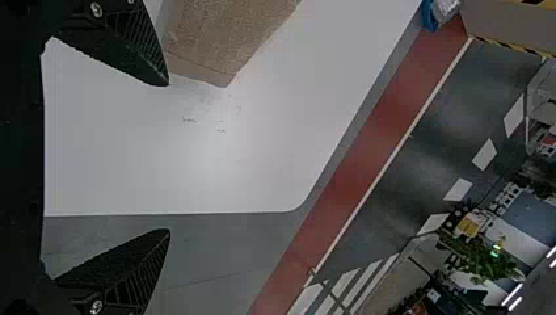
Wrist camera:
Q: From where this photo was taken, how far away is the spot at (x=471, y=299)? Report lengths in m.
A: 5.38 m
Q: In terms of distance from the camera, does the spot at (x=71, y=135) exceed the spot at (x=540, y=210)? (Y/N)
A: N
Q: Distance from camera to the spot at (x=498, y=192): does it exceed 7 m? (Y/N)
A: Y
